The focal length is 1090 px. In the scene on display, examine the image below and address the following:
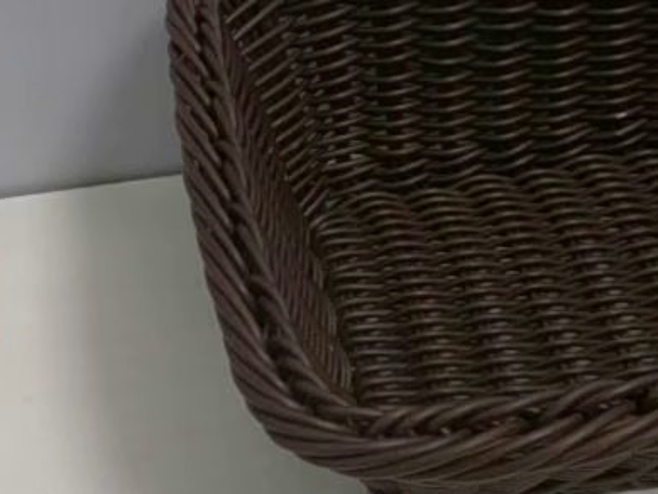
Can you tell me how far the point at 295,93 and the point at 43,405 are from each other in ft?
0.444

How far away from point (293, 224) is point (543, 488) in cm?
11.9

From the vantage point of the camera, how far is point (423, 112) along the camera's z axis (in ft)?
1.303

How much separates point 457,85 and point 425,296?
3.01 inches

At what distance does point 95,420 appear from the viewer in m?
0.357

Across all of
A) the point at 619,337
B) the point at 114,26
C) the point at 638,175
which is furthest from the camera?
the point at 638,175

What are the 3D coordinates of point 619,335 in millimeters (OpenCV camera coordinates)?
(93, 29, 358)

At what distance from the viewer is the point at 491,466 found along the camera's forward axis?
23.4 centimetres

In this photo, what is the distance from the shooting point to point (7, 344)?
38.0 centimetres

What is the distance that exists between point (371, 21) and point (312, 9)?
2.1 cm

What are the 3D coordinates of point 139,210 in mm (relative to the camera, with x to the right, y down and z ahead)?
(-74, -14, 421)

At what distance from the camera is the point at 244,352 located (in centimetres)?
24.8

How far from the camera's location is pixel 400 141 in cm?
40.2

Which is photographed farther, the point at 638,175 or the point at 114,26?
the point at 638,175

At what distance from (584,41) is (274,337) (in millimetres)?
192

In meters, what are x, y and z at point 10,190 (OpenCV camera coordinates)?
(-0.126, -0.022, 0.429)

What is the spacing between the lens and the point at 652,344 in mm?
356

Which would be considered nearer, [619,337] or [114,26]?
[619,337]

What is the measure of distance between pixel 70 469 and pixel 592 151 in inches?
8.71

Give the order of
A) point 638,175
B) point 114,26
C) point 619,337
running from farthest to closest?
point 638,175, point 114,26, point 619,337

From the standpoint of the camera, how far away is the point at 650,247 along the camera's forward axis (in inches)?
15.16

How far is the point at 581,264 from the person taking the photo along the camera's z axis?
1.245 ft
